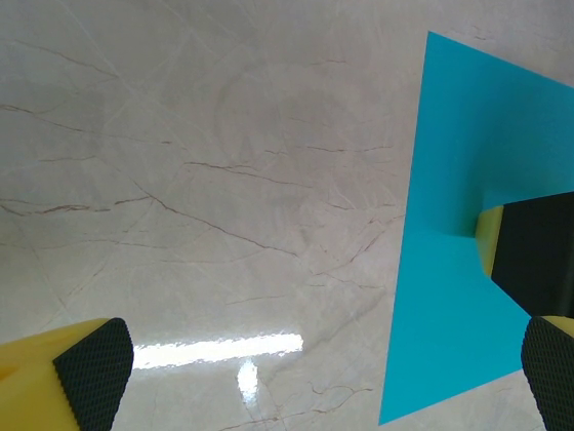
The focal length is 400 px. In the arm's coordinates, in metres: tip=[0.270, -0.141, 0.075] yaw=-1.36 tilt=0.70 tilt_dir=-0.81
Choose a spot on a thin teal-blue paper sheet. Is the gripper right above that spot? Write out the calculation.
Thin teal-blue paper sheet: pixel (506, 133)
Going straight down, the gripper lands at: (225, 272)
Gap right in the picture ≈ 0.165 m
Gap up in the picture ≈ 0.050 m
Picture right, in the arm's axes = (cos(yaw), sin(yaw)) = (cos(-1.36), sin(-1.36)) = (0.209, -0.978)
Picture up, in the arm's axes = (-sin(yaw), cos(yaw)) = (0.978, 0.209)
Move = gap right · picture right + gap up · picture up = 0.165 · (0.209, -0.978) + 0.050 · (0.978, 0.209) = (0.083, -0.151) m
Target = tip + move = (0.270, -0.141) + (0.083, -0.151) = (0.353, -0.292) m
Distance to move = √(0.083² + (-0.151)²) = 0.172 m
Lined up (within 0.02 m)? 0.172 ≥ 0.02, so no
